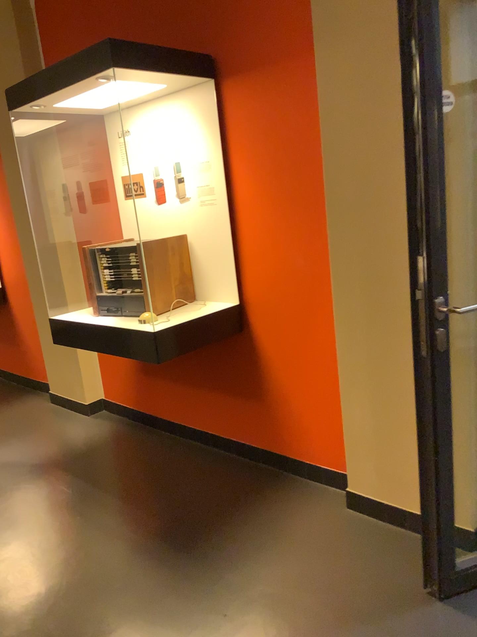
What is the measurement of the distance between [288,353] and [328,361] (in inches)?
8.9

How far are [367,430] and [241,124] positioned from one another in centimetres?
151

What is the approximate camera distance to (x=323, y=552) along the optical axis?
2.14m

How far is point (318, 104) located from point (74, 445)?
2511mm

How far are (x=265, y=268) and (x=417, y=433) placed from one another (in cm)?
109

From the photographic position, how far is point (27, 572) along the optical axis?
2.19 m

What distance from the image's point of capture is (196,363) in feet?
10.1

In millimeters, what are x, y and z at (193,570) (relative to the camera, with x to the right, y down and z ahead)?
(-174, 1030, 2107)

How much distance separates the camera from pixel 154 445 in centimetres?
327

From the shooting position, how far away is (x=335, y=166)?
208cm

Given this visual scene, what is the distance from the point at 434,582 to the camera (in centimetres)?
186

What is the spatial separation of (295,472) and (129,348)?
1.08 meters

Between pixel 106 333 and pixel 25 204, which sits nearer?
pixel 106 333

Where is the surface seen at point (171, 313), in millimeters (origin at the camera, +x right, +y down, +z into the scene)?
(-322, 10, 2572)

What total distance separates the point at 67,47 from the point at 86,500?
2619 millimetres

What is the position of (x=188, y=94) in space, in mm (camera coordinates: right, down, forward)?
(-242, -1081, 2633)

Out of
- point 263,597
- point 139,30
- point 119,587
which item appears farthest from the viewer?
point 139,30

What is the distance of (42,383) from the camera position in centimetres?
462

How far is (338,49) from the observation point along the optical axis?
195 centimetres

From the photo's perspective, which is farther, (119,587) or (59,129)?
(59,129)

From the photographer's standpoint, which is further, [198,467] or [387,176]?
[198,467]

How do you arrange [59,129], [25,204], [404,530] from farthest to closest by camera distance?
1. [25,204]
2. [59,129]
3. [404,530]

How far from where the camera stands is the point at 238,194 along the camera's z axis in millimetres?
2596
